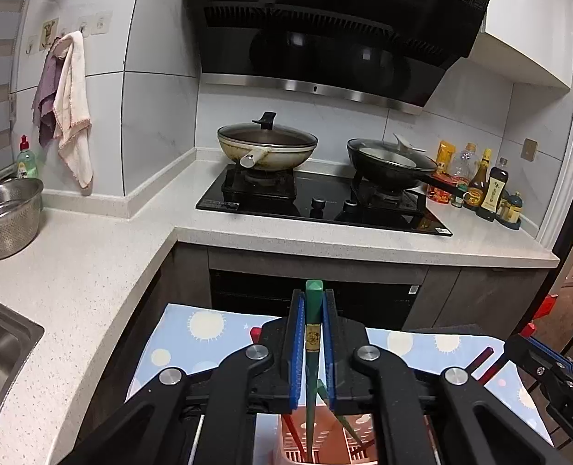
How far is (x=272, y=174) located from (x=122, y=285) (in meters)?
0.599

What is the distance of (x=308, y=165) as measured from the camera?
1.153 metres

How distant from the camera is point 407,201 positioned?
36.85 inches

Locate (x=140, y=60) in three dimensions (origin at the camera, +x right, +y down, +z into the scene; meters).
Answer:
(-0.366, -0.407, 0.529)

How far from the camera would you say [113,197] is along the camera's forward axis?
24.08 inches

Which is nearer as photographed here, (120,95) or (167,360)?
(167,360)

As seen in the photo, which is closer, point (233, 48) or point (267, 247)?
point (267, 247)

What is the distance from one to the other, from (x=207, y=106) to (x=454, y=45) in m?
0.947

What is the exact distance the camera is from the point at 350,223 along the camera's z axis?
75.5 cm

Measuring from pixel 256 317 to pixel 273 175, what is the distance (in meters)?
0.544

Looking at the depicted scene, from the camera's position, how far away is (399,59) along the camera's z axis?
31.49 inches

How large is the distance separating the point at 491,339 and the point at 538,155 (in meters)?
0.918

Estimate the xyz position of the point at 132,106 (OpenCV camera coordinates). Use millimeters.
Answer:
(-378, -296, 561)

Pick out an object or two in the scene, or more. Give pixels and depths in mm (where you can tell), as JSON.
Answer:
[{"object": "steel colander", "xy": [4, 219]}, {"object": "white counter", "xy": [81, 274], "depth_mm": 431}, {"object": "green chopstick", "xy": [312, 330]}]

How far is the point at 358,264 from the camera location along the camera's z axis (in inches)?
27.49

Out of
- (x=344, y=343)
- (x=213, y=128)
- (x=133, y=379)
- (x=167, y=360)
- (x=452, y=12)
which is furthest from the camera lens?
(x=213, y=128)

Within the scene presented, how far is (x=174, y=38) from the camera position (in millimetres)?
662

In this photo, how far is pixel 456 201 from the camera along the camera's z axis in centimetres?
103.2
